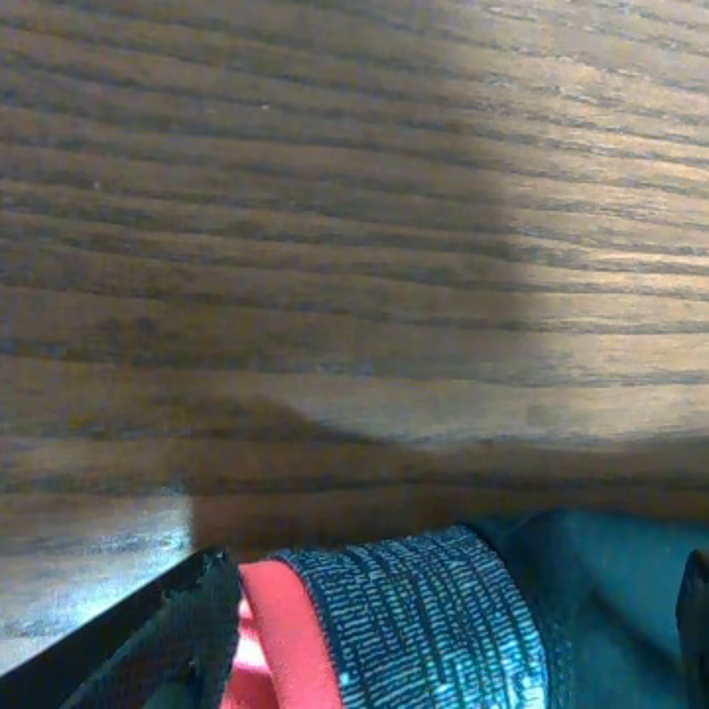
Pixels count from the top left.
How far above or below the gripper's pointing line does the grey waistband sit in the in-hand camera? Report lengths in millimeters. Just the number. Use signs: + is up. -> -13
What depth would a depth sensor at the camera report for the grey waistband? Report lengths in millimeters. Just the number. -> 101
